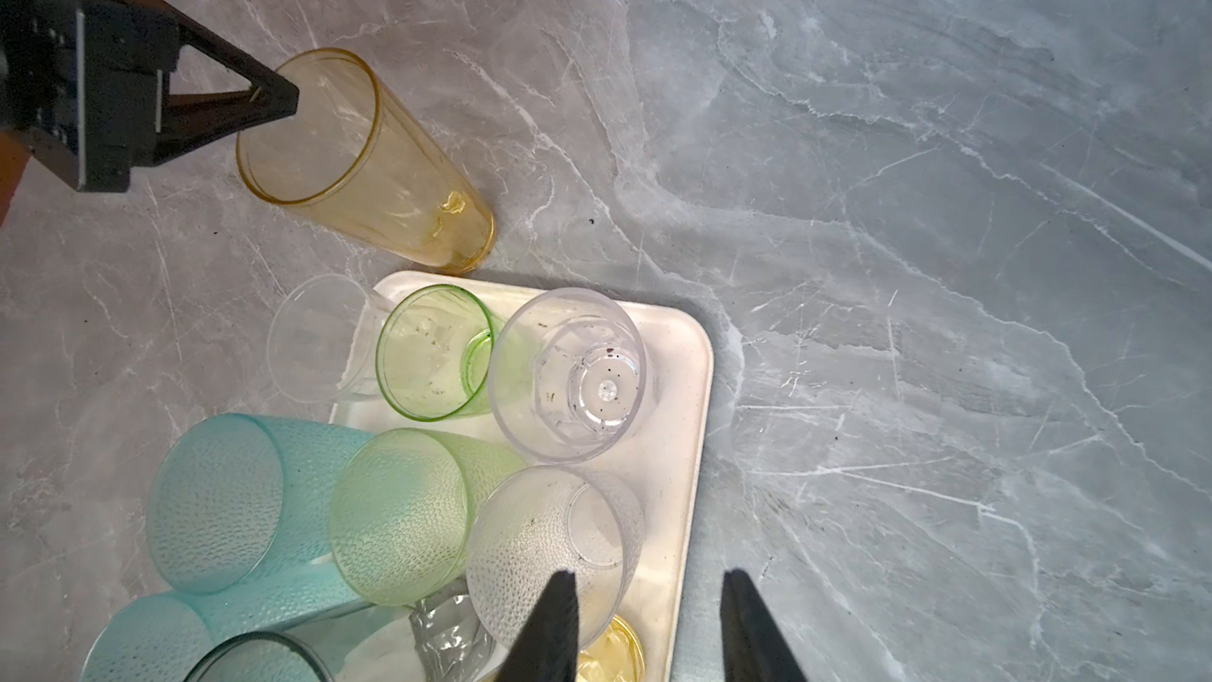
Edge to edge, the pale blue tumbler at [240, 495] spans 0.086 meters.
